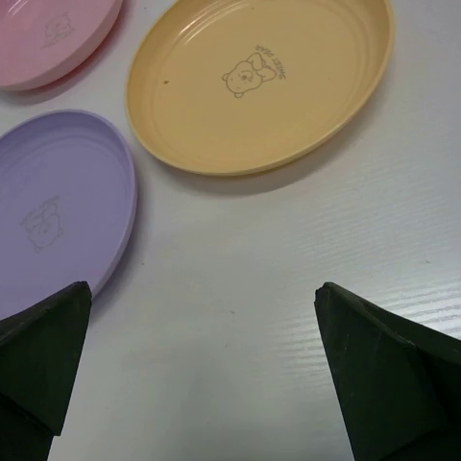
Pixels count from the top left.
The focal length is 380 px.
**Question:** In the photo, does the purple plate seen at (34, 225) sit to the right or to the left of the fingertips?
**Answer:** Left.

**Question:** Which horizontal side of the robot's hand does the orange-yellow plate seen at (259, 82) occupy in the photo?
**Answer:** Right.

**Question:** Compared to the purple plate seen at (34, 225), is the orange-yellow plate seen at (259, 82) down or up on screen?
**Answer:** Up.

**Question:** Can you tell me whether moving the gripper 10 centimetres forward would bring its fingertips beyond the orange-yellow plate seen at (259, 82)? Write 1 for yes and 0 for no.
**Answer:** 0

